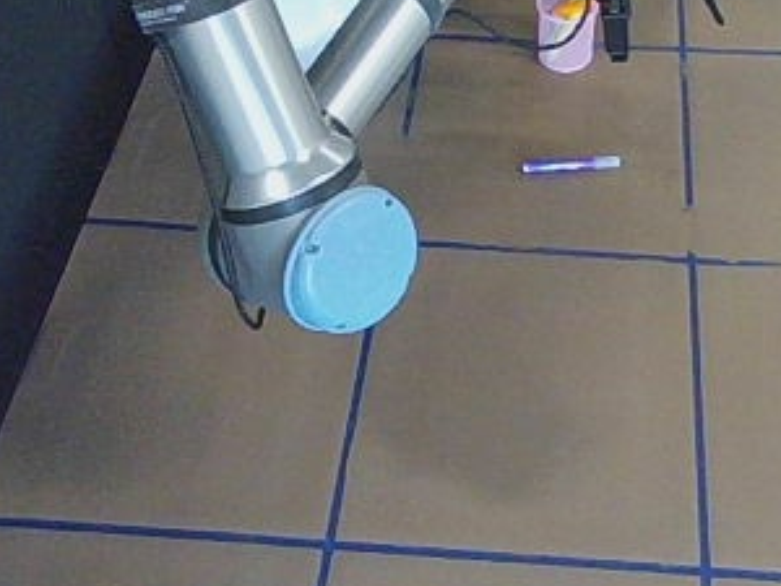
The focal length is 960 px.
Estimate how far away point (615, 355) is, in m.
1.154
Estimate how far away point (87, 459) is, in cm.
108.1
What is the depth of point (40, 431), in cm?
109.7
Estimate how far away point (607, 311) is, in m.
1.192
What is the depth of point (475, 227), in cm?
126.7
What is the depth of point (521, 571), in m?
1.005
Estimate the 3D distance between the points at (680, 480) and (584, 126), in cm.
54.4
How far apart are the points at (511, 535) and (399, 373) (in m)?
0.239
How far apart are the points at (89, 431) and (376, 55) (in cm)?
55.7
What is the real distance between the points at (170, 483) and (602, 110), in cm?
76.6
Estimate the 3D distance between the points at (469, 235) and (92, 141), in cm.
65.1
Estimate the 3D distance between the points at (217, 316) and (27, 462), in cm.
26.4
